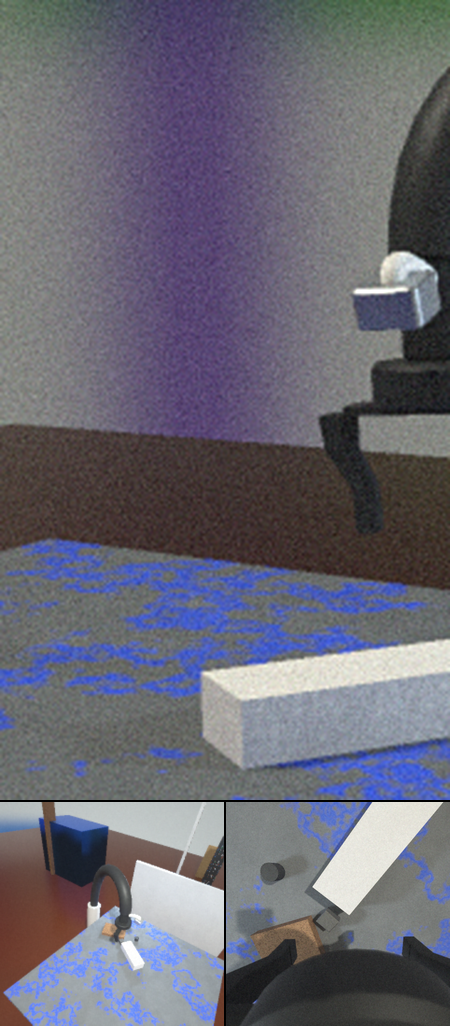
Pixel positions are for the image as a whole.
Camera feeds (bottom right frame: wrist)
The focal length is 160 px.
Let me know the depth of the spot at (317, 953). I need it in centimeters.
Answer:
23.1 centimeters
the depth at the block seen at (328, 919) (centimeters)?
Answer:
21.2 centimeters
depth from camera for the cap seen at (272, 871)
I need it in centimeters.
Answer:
20.3 centimeters
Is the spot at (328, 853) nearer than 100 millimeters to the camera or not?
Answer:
no
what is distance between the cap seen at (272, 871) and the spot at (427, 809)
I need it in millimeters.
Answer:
189 millimeters
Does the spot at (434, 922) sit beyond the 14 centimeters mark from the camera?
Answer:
yes
